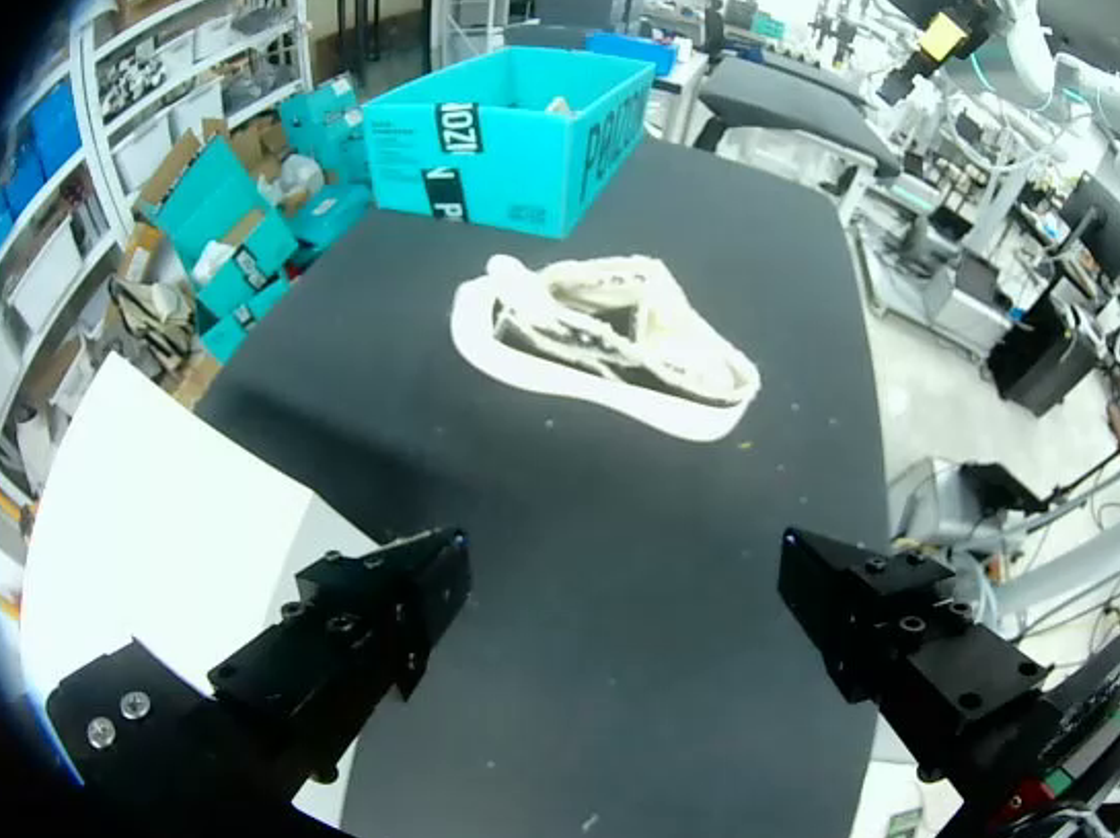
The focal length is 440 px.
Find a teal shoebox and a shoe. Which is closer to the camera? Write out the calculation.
Teal shoebox: at (467, 142), depth ≈ 40.1 cm
Shoe: at (603, 331), depth ≈ 28.4 cm
Comparison: 28.4 < 40.1
Closer to the camera: shoe
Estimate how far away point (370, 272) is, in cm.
42.4
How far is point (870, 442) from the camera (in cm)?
37.8
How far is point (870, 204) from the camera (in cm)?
239.1
